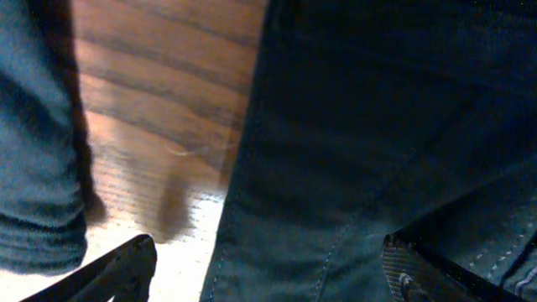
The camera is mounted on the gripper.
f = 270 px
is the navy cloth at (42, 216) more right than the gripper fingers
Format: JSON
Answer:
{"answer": false}
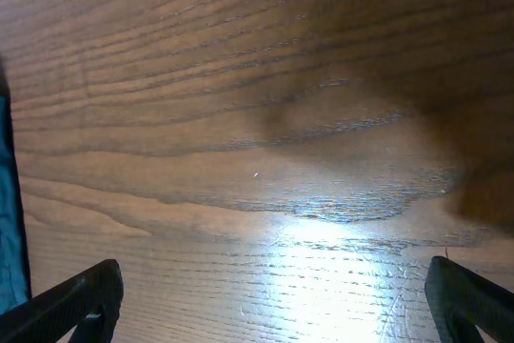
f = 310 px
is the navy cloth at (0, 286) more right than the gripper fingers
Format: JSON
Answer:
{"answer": false}
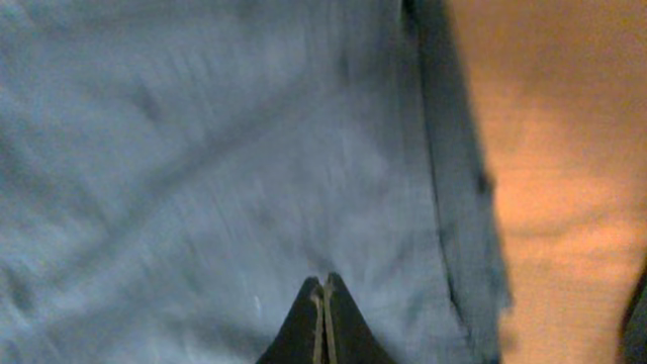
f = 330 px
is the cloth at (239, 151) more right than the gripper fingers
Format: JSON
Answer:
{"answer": false}
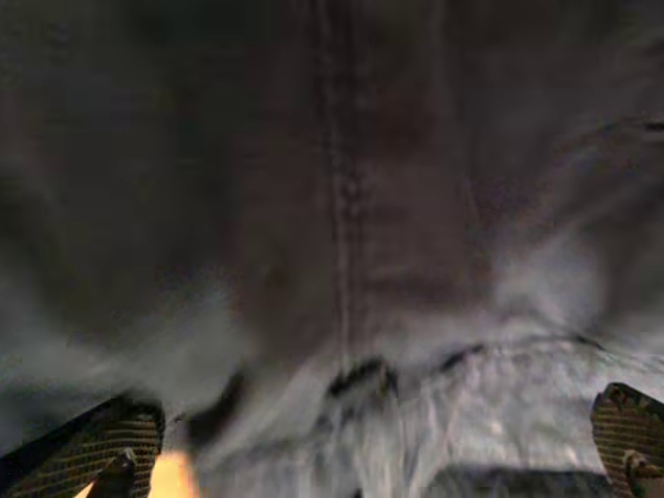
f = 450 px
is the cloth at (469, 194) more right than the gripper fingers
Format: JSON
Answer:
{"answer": true}
